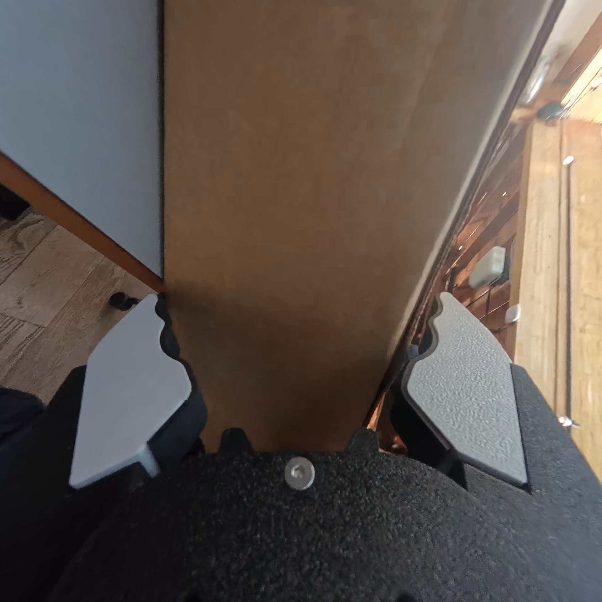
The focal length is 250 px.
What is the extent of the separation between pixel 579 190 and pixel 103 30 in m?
6.699

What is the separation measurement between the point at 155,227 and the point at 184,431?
0.289 ft

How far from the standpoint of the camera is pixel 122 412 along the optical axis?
0.213 feet

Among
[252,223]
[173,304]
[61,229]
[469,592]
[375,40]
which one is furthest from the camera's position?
[61,229]

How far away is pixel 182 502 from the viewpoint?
0.150 ft

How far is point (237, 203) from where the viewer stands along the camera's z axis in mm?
95

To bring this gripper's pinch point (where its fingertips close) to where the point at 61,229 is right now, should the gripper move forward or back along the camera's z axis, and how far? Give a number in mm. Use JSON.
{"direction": "forward", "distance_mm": 578}

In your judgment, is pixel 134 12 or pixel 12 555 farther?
pixel 134 12

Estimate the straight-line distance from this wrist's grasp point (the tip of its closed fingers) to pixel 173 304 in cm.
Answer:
6.7

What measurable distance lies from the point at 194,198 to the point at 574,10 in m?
7.585

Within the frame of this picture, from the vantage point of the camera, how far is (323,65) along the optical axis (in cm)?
7.2

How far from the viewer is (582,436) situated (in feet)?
9.383

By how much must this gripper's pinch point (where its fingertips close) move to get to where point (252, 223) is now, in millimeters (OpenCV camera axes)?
(-18, -20, -49)

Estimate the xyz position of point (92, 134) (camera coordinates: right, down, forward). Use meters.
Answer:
(-0.067, -0.053, 0.081)

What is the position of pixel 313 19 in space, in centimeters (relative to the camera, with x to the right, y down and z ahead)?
(0.3, -7.8, 7.0)

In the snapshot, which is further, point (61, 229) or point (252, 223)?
point (61, 229)

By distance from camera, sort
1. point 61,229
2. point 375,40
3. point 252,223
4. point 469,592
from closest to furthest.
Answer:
1. point 469,592
2. point 375,40
3. point 252,223
4. point 61,229

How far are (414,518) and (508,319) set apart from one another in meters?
4.657

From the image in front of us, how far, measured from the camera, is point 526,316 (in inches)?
137.67

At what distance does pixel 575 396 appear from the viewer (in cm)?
303.8

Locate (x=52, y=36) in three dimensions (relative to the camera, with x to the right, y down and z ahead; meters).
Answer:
(-0.065, -0.069, 0.066)

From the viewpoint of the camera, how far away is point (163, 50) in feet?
0.306

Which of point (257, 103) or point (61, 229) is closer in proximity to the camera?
point (257, 103)

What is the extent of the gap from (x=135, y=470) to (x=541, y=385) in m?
4.403

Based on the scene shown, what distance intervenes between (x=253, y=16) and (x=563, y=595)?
14.4 cm

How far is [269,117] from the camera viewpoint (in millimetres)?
82

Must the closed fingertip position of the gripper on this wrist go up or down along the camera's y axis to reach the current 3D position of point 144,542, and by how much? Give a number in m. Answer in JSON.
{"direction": "down", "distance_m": 0.049}
